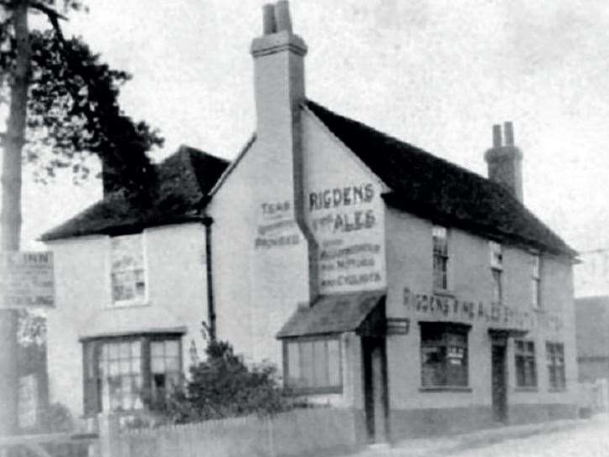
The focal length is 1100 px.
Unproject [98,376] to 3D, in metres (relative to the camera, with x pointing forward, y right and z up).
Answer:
(28.60, -5.35, -3.85)

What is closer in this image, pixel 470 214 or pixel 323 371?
pixel 323 371

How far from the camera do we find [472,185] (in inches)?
1379

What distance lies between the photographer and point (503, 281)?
32.6m

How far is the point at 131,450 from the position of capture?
17298 millimetres

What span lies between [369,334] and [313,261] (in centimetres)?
267

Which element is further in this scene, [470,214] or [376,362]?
[470,214]

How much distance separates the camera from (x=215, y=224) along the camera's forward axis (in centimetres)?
2795

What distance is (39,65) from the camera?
68.1ft

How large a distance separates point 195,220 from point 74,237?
3946 millimetres

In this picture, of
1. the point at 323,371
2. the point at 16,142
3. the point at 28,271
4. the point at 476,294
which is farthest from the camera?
the point at 476,294

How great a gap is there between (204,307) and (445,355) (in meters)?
6.28

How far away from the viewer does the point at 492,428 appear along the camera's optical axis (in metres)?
30.1

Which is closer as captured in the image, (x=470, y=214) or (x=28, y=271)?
(x=28, y=271)

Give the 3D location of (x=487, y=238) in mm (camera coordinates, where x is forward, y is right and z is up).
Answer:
(31389, 5203, -286)

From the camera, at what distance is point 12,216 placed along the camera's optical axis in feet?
59.0

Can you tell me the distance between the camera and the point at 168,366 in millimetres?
27939

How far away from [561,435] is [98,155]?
13702 millimetres

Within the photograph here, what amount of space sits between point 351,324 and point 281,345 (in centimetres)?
252

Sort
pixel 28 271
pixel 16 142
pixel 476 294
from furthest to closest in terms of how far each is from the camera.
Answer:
pixel 476 294 → pixel 16 142 → pixel 28 271

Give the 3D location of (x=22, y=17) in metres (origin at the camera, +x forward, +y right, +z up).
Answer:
(18.16, -4.65, 3.48)

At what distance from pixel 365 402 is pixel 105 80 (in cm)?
940

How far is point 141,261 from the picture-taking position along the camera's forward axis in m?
28.9
